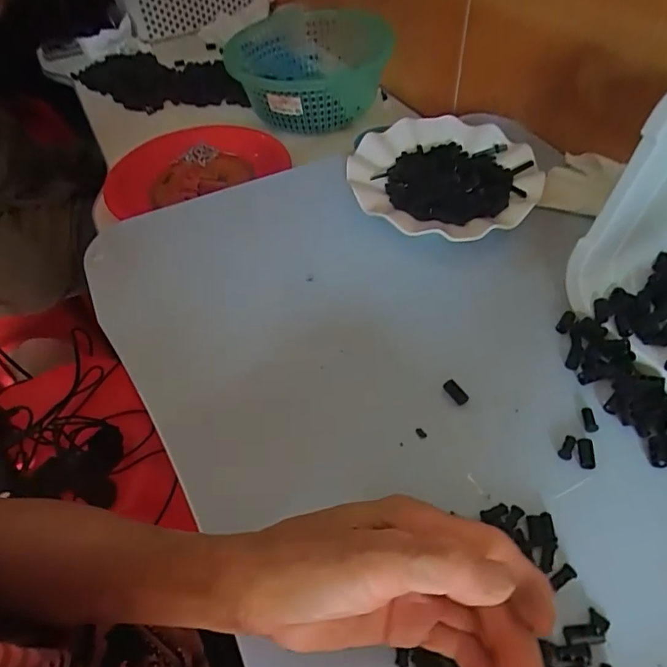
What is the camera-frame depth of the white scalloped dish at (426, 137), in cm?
46.5
